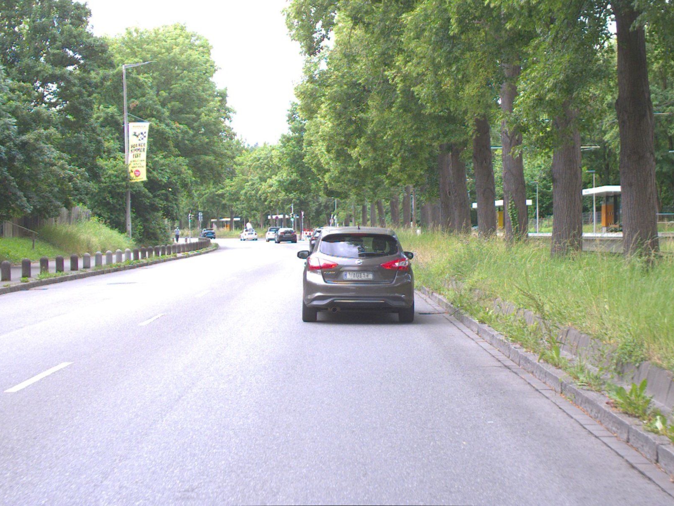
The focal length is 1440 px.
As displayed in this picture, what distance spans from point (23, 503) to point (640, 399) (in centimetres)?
499

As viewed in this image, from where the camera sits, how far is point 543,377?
577 inches

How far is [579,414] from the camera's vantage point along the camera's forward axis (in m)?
11.8

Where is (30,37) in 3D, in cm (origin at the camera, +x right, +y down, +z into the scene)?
(-1376, -958, 6487)

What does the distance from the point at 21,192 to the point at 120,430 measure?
42952 millimetres

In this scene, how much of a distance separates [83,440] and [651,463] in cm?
393

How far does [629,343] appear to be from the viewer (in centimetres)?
1323

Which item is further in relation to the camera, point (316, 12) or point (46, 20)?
point (46, 20)

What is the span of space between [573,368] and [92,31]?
174ft

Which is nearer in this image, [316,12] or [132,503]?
[132,503]

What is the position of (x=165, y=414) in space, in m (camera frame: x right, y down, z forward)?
(-1.37, 1.28, 11.57)

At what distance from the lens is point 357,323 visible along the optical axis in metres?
22.2

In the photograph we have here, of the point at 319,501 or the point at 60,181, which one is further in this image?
the point at 60,181

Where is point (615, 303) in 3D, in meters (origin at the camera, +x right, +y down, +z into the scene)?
(2.77, 0.50, 14.35)

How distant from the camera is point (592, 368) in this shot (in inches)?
515

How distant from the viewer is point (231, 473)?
885 cm

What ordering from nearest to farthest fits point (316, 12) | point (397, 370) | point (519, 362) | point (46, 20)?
point (397, 370) < point (519, 362) < point (316, 12) < point (46, 20)

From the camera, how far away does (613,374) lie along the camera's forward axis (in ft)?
41.4

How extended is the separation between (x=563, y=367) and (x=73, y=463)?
6.27 m

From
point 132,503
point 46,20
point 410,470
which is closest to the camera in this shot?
point 132,503

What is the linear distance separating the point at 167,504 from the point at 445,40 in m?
21.4

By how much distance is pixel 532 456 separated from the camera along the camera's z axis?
381 inches

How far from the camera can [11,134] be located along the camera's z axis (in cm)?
5078
